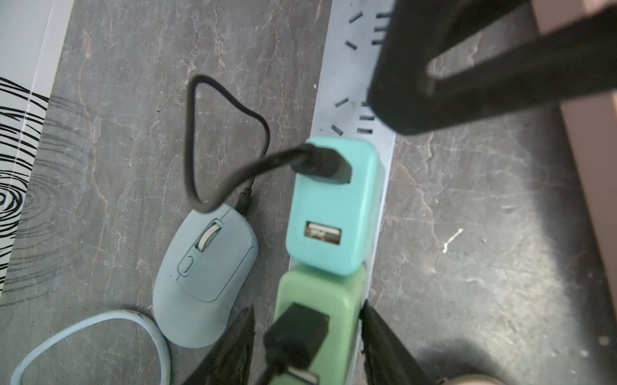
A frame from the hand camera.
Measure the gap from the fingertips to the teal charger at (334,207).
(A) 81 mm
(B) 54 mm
(B) 54 mm
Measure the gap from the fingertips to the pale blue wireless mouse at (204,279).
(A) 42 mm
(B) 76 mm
(B) 76 mm
